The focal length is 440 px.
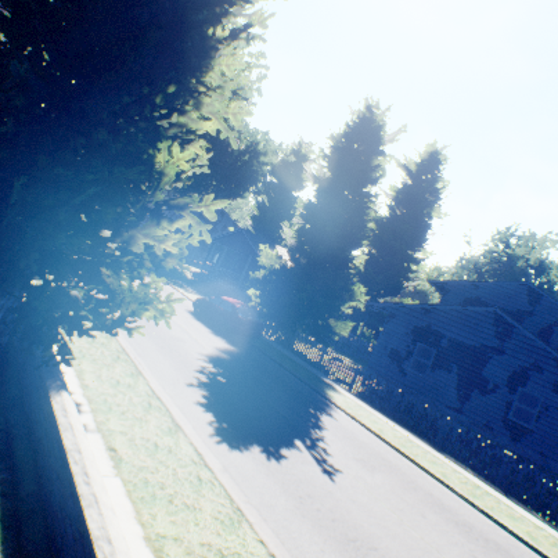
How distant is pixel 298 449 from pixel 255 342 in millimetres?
12209

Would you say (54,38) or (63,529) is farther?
(54,38)

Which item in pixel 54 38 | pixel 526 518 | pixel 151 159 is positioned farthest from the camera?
pixel 526 518

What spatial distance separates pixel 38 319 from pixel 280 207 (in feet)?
159

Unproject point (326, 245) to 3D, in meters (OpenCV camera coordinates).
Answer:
(2.75, -2.08, 26.14)

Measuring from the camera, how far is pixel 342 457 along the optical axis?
12.7 metres

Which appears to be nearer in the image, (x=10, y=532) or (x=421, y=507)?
(x=10, y=532)

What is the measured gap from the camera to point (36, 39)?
24.6 ft

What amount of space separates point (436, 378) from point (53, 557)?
21815 mm

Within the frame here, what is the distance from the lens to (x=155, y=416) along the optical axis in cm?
973

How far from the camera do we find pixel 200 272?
196 ft

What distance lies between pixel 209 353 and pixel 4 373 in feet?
30.8

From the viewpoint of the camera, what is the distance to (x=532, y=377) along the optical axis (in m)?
22.0

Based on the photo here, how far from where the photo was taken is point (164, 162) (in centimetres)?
716

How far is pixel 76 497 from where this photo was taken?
520 centimetres

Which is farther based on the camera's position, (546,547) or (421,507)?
(546,547)

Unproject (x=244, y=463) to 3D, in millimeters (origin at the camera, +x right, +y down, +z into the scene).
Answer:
(-739, 3776, 9740)

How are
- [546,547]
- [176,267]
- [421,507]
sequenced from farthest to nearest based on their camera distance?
[176,267]
[546,547]
[421,507]

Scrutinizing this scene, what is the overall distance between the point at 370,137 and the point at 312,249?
24.7ft

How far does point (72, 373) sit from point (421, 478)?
10432 millimetres

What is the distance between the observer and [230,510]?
7585 mm

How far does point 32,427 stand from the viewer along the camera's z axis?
7258 millimetres

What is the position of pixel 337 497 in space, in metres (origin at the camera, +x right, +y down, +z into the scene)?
(1.22, 4.59, 10.10)
